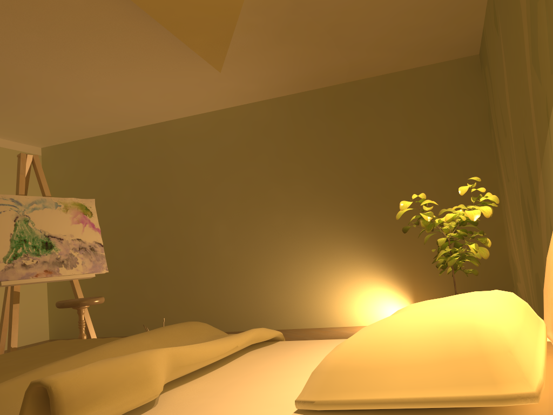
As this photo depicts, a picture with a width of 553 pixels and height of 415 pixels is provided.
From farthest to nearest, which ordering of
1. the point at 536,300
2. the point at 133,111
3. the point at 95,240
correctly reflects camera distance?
the point at 133,111
the point at 95,240
the point at 536,300

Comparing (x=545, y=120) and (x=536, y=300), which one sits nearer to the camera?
(x=545, y=120)

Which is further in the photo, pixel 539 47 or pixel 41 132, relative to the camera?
pixel 41 132

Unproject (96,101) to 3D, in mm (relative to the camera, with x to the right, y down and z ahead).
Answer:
(-1751, -1035, 4670)

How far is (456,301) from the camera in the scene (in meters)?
1.22

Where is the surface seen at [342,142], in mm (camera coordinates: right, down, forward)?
(655, -644, 4780)

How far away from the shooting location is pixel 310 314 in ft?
15.6

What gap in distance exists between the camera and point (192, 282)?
5.24 m

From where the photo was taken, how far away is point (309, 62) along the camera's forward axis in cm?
422

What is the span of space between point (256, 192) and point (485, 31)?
257cm

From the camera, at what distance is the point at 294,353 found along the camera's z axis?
1.65 m

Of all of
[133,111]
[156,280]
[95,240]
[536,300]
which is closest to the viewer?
[536,300]

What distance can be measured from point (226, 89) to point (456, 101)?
85.8 inches

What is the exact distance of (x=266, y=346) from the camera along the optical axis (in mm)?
1829

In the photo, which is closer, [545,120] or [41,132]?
[545,120]

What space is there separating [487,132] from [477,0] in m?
1.30

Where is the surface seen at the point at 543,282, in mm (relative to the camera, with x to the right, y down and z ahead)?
(1516, 425, 2724)

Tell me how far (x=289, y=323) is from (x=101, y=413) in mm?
3926

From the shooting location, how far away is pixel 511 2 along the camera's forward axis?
8.42ft

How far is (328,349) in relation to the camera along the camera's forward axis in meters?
1.66

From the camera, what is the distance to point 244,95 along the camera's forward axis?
490 cm

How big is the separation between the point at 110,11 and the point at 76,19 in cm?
25

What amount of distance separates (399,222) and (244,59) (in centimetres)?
206
